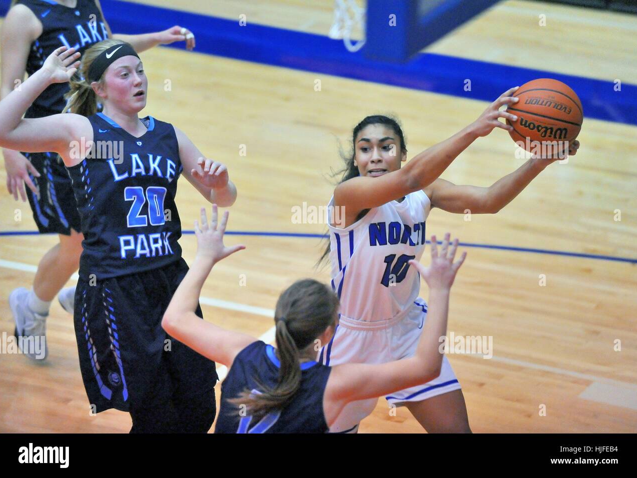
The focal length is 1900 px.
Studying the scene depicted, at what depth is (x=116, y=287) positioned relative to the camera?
279 inches

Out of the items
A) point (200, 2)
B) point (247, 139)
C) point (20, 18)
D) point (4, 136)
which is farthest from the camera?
point (200, 2)

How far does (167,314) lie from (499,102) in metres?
1.52

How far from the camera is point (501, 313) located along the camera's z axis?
37.2 feet

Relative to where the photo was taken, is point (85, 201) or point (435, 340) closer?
point (435, 340)

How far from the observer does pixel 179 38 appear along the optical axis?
9.52m

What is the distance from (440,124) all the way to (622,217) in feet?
11.4

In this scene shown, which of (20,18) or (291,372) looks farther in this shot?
(20,18)

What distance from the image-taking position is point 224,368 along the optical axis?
9.94 metres

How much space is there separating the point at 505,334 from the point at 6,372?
9.44ft

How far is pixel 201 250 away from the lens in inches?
228

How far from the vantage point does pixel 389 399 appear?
24.6 feet

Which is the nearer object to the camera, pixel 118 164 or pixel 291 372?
pixel 291 372

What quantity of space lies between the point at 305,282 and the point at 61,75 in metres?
1.74

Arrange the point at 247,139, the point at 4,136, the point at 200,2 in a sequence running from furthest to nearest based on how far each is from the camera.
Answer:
the point at 200,2
the point at 247,139
the point at 4,136

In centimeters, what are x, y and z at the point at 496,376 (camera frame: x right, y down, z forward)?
(94, 73, 1005)

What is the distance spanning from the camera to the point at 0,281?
11.6 m

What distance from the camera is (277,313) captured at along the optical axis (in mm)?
5559

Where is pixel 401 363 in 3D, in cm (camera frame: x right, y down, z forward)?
(24, 36, 550)

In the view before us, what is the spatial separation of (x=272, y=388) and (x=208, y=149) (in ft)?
33.8

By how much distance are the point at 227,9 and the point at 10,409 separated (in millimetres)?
13649

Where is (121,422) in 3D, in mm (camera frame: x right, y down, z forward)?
(-947, 881, 9133)
